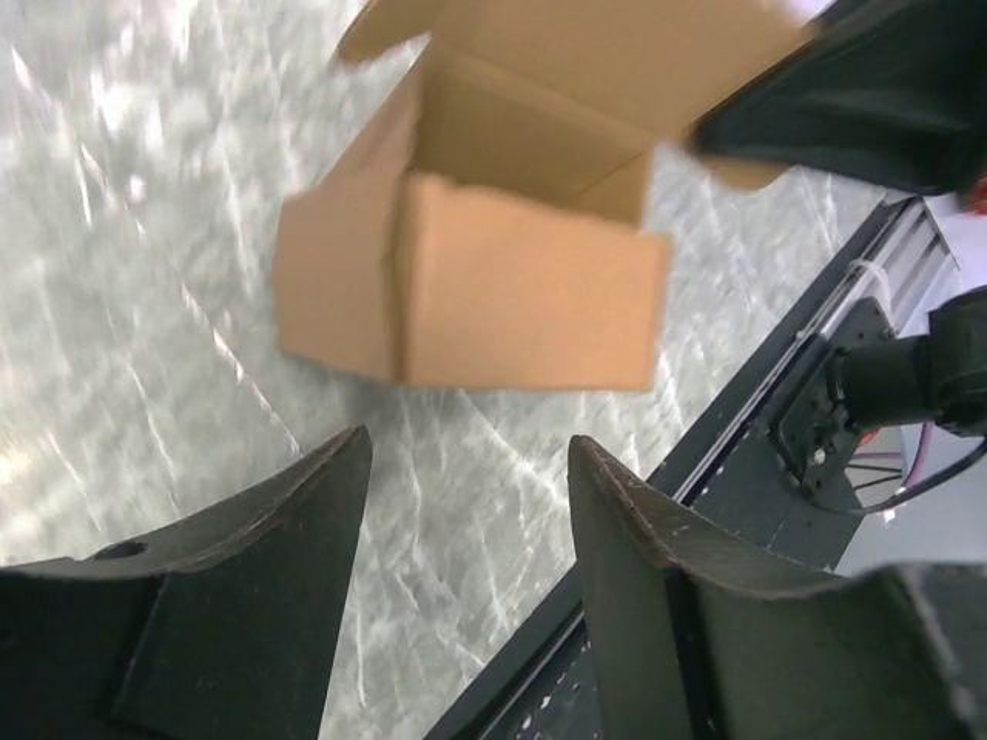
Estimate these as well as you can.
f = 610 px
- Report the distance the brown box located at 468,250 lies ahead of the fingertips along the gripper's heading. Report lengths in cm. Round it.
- about 5 cm
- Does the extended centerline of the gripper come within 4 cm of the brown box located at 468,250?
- yep
